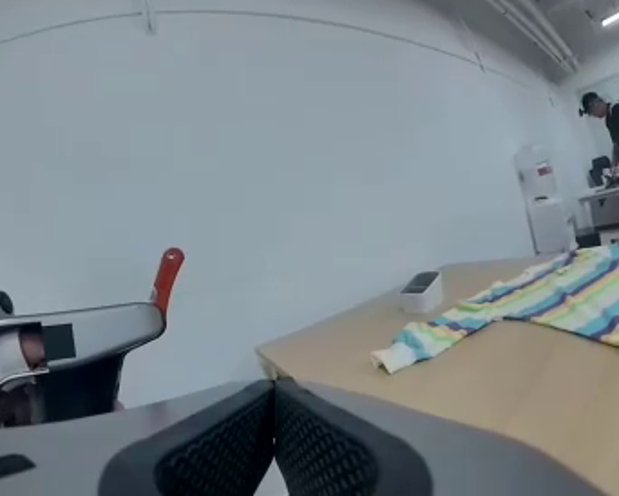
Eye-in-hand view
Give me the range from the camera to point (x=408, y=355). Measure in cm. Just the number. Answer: 48.7
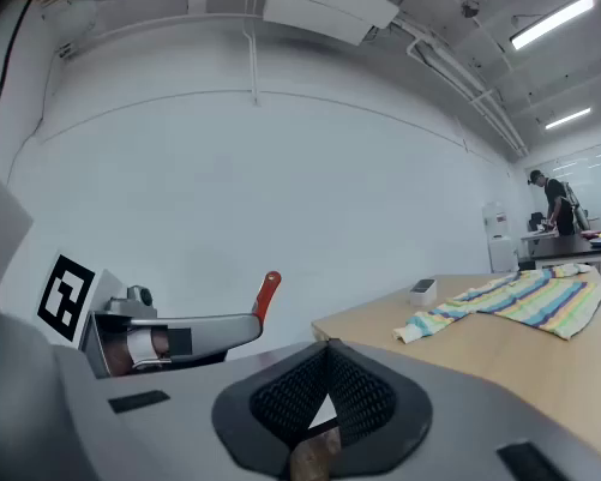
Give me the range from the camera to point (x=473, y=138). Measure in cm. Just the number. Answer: 178.1
